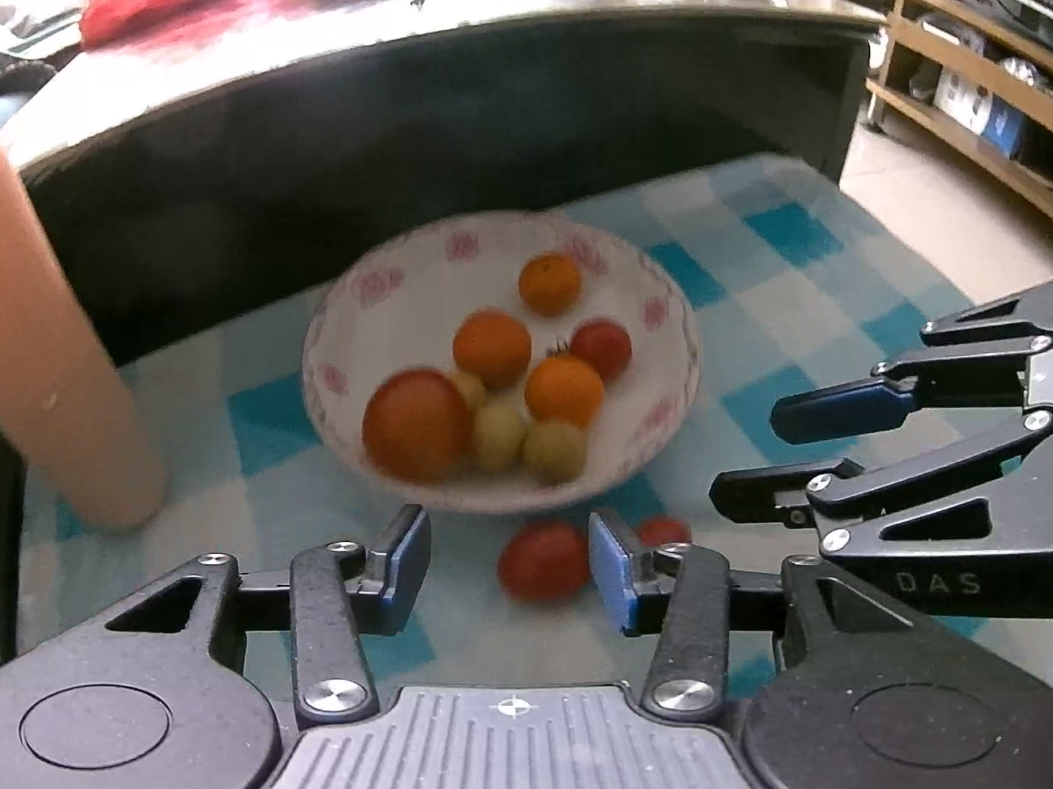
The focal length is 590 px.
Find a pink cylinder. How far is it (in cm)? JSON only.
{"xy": [24, 341], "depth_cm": 15.2}
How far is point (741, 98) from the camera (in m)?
0.355
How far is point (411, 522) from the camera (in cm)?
13.2
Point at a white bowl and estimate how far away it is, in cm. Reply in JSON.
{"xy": [357, 293], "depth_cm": 29.4}
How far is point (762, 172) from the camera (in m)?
0.393
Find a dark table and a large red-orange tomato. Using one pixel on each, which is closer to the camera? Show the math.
Dark table: at (594, 32), depth ≈ 27.4 cm
Large red-orange tomato: at (416, 424), depth ≈ 21.3 cm
Depths: 21.3 < 27.4
Closer to the camera: large red-orange tomato
